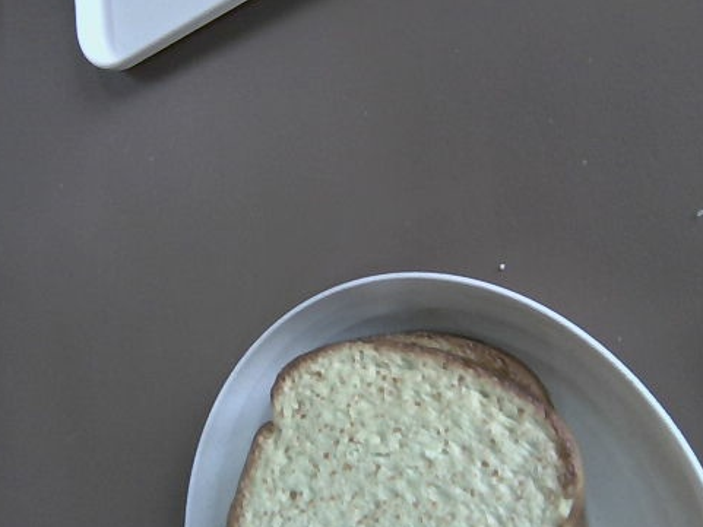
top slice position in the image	399,497
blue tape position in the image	no blue tape visible
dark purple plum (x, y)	no dark purple plum visible
